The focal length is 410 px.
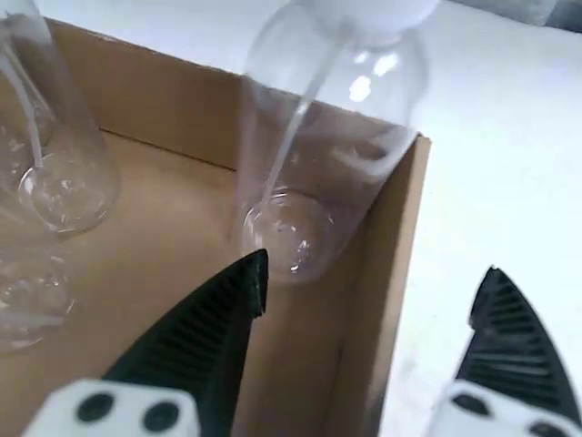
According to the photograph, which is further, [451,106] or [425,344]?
[451,106]

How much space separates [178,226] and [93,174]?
0.166 ft

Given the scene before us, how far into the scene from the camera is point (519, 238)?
207mm

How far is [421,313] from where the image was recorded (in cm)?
18.4

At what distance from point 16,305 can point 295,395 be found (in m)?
0.12

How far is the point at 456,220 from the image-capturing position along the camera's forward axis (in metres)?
0.21

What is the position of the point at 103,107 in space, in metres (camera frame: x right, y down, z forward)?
(-0.098, -0.055, 0.205)

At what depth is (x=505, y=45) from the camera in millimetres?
280

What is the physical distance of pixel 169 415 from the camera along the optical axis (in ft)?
0.24

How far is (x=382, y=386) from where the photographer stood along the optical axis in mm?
111

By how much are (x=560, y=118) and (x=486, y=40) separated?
0.07 metres

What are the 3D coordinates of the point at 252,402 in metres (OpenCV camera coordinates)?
(-0.019, 0.075, 0.168)

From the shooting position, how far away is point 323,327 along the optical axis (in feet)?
0.61

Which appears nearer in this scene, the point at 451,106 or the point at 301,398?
the point at 301,398

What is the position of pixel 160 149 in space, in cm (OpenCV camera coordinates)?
(-7.4, -3.7, 22.1)

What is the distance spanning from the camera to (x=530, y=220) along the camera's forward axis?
0.21 metres

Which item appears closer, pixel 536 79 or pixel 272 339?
pixel 272 339

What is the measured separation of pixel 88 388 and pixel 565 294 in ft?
0.68

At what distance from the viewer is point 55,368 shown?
0.17 metres

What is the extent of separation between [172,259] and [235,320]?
0.10 meters

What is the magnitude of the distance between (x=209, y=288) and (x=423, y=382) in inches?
4.25
